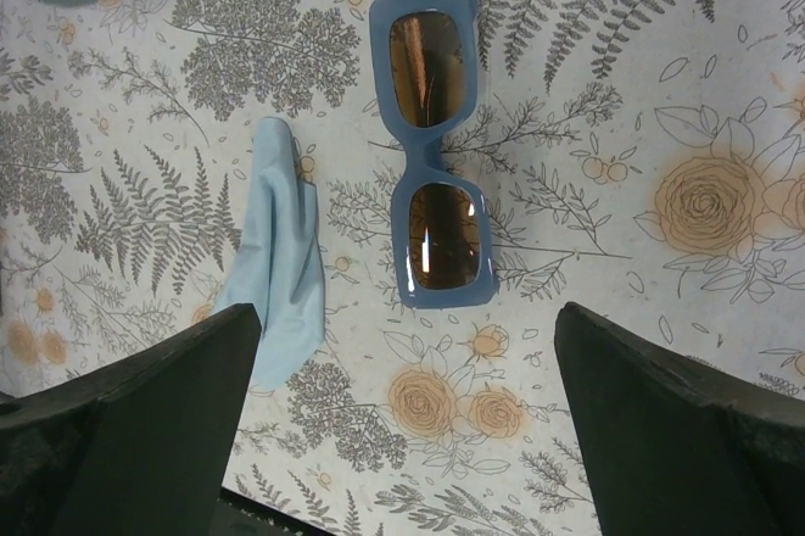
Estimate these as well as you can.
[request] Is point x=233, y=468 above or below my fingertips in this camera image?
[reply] below
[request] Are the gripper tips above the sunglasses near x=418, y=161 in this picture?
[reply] no
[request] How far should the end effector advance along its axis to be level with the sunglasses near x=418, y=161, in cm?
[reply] 10
